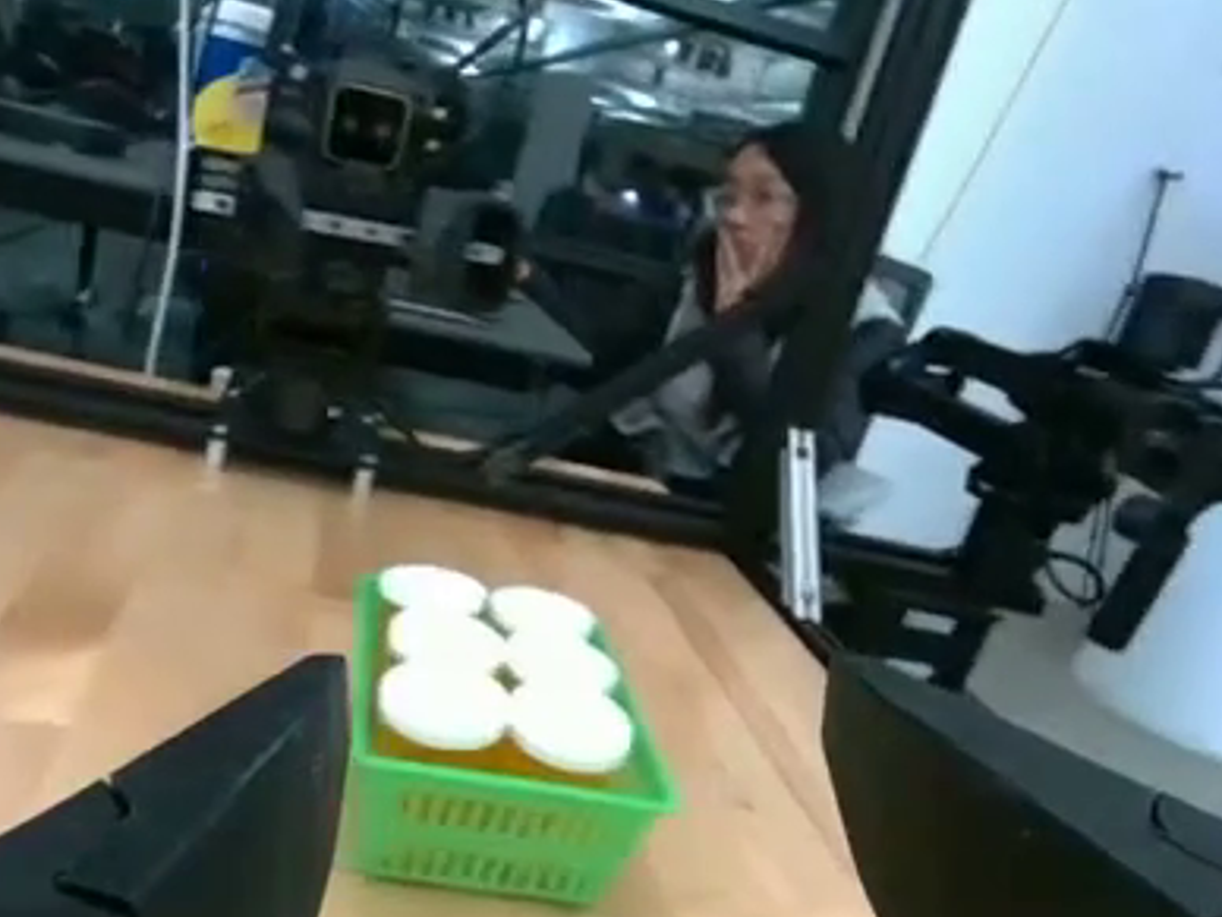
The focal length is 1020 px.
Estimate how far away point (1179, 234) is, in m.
2.980
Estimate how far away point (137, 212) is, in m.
1.055
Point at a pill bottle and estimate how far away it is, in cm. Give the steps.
Position in the image: (568, 726)
Edge pixels: (507, 726), (631, 745)
Size in the image = √((631 − 507)² + (745 − 726)²) = 125 px
Real size ≈ 4.5 cm
Distance from the camera = focal length × real size / size in the image = 1020 × 4.5 / 125 = 36.7 cm
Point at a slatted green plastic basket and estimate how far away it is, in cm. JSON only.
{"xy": [505, 836], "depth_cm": 35.6}
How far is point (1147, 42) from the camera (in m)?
2.861
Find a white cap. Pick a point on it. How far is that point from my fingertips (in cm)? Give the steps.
Where the fingertips would meet: at (557, 698), depth ≈ 11.0 cm
White cap: at (442, 704), depth ≈ 35.3 cm
Forward = object depth − fingertip depth = 35.3 − 11.0 = 24.3 cm
Right of the fingertips ≈ -1.7 cm
Down from the fingertips ≈ 4.5 cm
Straight-line distance = √(forward² + right² + down²) = √(24.3² + (-1.7)² + 4.5²) = 24.8 cm
